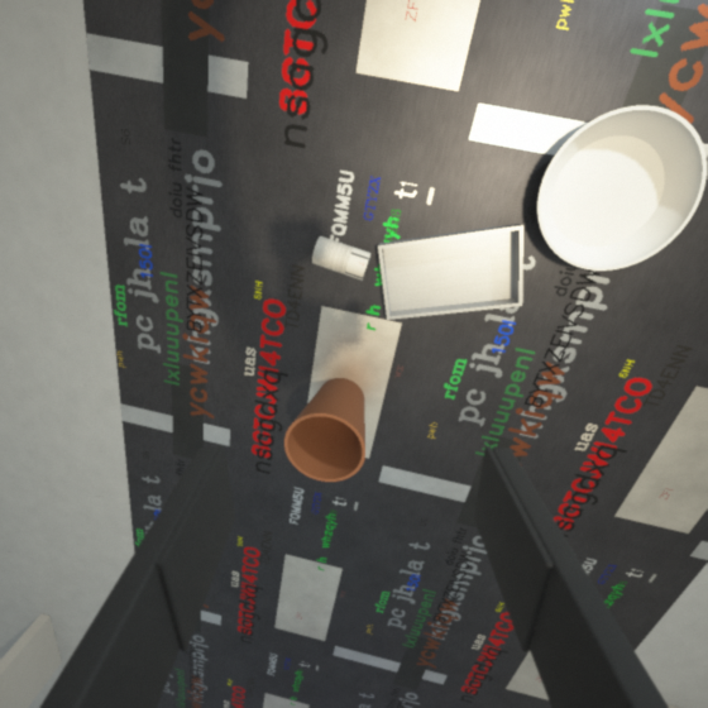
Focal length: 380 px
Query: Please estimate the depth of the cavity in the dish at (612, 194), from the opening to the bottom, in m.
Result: 0.021
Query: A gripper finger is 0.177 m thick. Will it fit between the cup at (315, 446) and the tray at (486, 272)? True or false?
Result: False
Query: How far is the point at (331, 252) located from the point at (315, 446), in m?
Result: 0.194
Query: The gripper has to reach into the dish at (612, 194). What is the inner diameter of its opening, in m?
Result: 0.112
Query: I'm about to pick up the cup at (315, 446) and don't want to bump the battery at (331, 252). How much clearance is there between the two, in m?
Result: 0.112
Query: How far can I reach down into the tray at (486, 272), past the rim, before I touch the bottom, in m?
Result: 0.017
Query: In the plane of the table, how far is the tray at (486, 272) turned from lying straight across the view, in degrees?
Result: 9
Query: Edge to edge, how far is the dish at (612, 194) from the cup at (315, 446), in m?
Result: 0.221
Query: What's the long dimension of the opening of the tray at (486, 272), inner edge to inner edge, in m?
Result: 0.117
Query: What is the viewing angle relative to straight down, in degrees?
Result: 24
